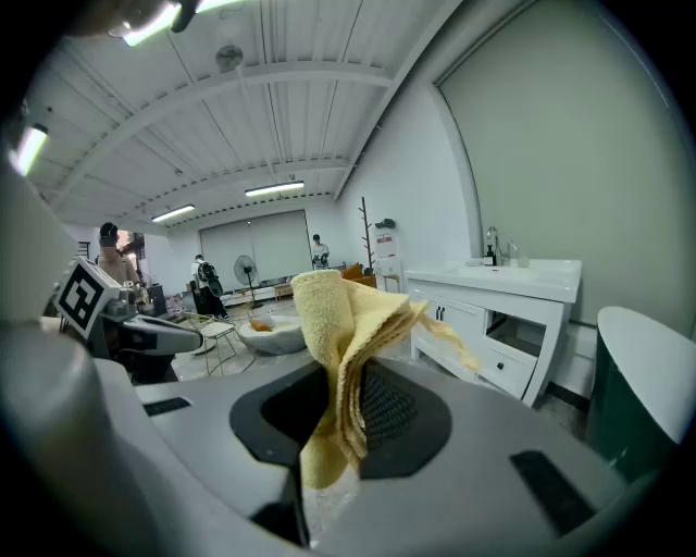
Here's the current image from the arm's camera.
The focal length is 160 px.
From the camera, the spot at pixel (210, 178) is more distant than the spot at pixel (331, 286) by 2.3 meters.
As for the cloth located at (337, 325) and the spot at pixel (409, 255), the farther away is the spot at pixel (409, 255).
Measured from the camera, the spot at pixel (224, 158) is 2.0 meters away.
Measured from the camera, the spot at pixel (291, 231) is 4.6 meters away.
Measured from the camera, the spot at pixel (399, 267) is 2.2 meters away.
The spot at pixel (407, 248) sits 2.0 meters from the camera.
